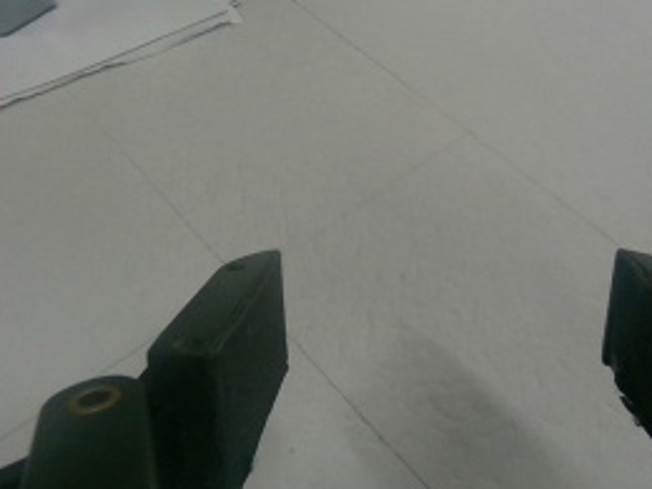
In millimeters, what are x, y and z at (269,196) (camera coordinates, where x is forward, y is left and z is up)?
(161, 16, 14)

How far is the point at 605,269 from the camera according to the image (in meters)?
0.148

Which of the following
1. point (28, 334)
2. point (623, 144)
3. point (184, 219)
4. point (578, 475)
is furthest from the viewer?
point (623, 144)

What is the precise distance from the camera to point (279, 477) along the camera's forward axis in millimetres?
116

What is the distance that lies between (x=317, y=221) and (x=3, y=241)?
80mm

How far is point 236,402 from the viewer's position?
75 mm

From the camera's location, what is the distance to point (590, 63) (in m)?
0.204

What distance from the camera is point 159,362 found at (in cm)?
6.9

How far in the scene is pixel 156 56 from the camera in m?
0.196

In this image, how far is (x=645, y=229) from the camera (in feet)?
0.515

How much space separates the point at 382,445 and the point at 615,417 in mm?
58

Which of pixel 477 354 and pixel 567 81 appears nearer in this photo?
pixel 477 354

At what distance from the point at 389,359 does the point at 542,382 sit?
3.8cm

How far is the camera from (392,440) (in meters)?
0.121

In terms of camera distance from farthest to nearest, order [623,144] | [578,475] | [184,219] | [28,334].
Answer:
[623,144] > [184,219] > [28,334] > [578,475]

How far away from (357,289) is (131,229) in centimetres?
6.3

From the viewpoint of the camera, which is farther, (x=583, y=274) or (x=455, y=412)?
(x=583, y=274)

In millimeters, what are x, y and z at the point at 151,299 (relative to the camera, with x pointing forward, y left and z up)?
(142, 43, -14)

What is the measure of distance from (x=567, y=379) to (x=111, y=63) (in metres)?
0.172

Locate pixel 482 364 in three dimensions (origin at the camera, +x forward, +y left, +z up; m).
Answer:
(0.131, -0.039, -0.030)

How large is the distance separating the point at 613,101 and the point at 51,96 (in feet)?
0.630

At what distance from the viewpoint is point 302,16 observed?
213mm

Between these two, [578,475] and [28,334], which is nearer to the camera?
[578,475]
